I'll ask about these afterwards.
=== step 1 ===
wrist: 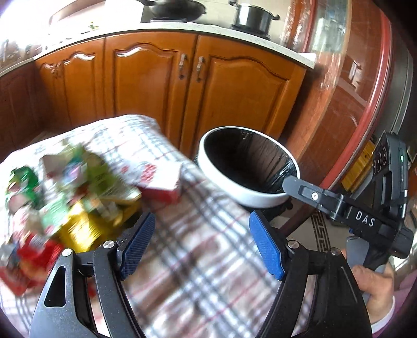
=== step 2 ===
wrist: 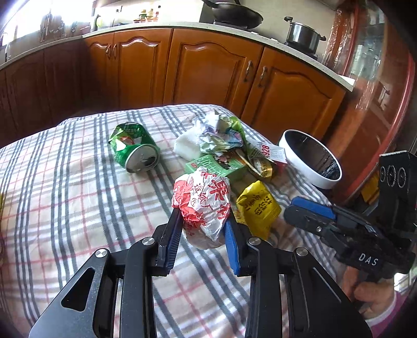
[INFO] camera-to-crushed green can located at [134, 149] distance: 187 mm.
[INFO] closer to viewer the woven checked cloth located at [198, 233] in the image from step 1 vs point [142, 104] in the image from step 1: The woven checked cloth located at [198, 233] in the image from step 1.
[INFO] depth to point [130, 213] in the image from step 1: 146 mm.
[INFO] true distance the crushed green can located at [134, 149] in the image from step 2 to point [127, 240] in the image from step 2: 108 mm.
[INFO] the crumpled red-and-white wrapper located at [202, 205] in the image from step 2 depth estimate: 101 mm.
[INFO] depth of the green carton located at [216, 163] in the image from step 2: 222 mm.
